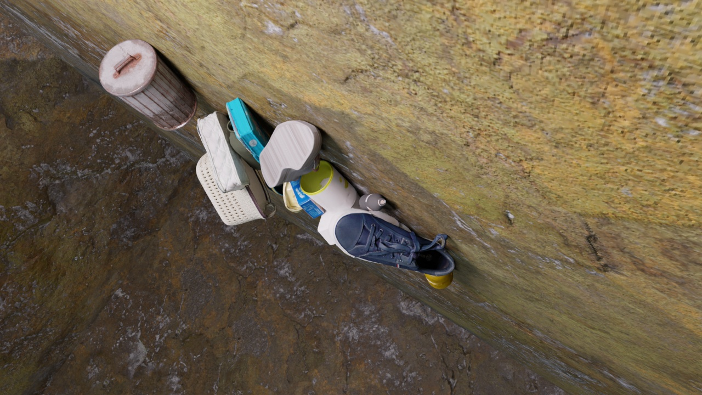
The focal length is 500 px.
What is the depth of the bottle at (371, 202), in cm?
105.9
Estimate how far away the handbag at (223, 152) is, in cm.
124.0
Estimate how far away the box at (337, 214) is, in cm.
114.6
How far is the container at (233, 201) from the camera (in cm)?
142.8
